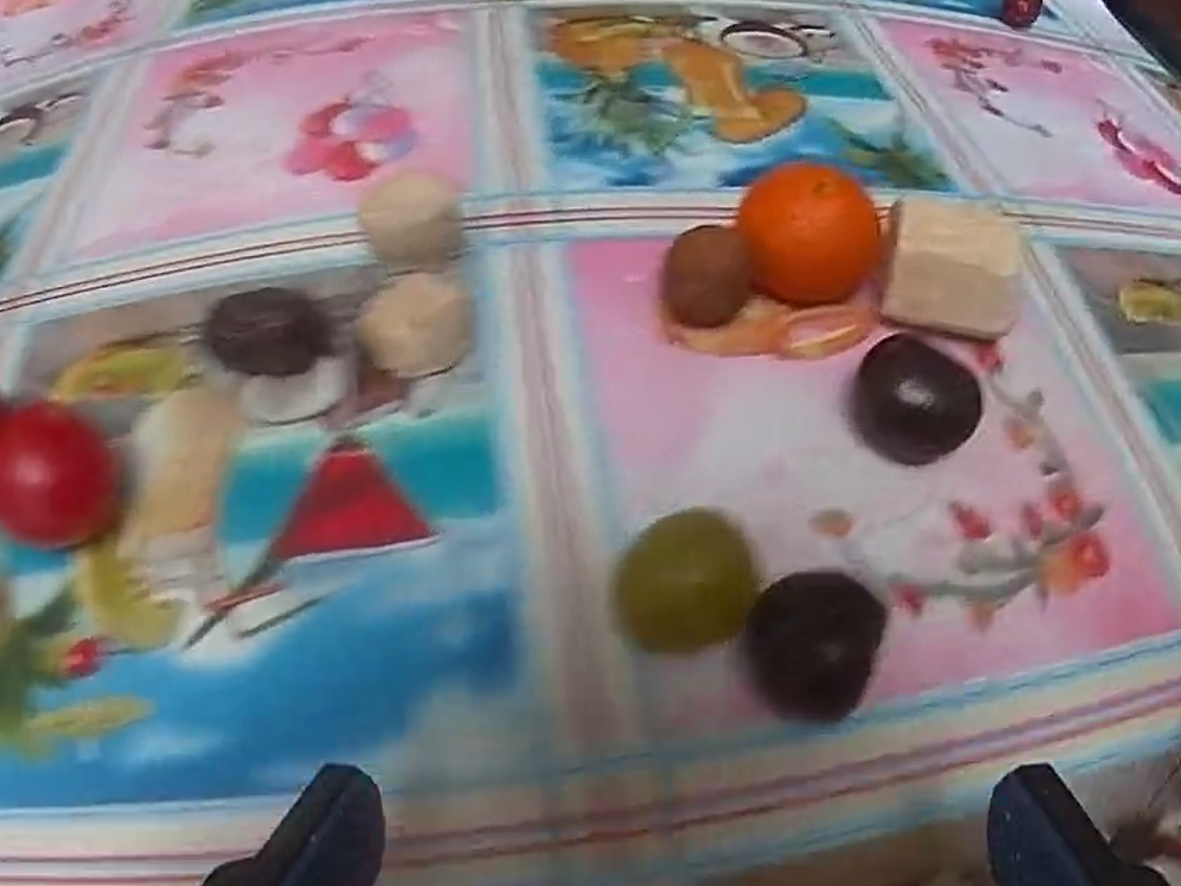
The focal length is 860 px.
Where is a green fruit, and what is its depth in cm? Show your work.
Position in the image: (683, 588)
Endpoints: (615, 605), (754, 559)
Size in pixels = sqrt((754 - 615)**2 + (605 - 559)**2) = 146 px
Physical size ~ 2.5 cm
Depth = focal length * physical size / size in pixels = 860 * 2.5 / 146 = 14.7 cm
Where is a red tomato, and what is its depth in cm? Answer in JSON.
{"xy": [46, 468], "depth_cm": 13.1}
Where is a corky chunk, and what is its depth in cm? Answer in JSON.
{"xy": [956, 254], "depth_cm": 18.3}
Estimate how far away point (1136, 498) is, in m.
0.19
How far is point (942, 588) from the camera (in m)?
0.17
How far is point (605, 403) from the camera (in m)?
0.18
